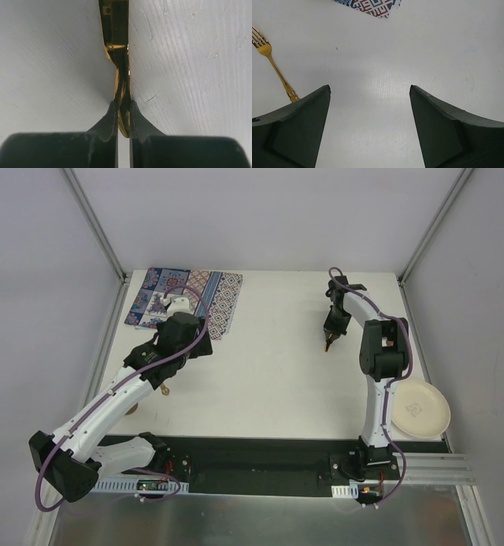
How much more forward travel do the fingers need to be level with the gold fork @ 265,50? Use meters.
0.160

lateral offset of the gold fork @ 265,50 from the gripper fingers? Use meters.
0.216 to the left

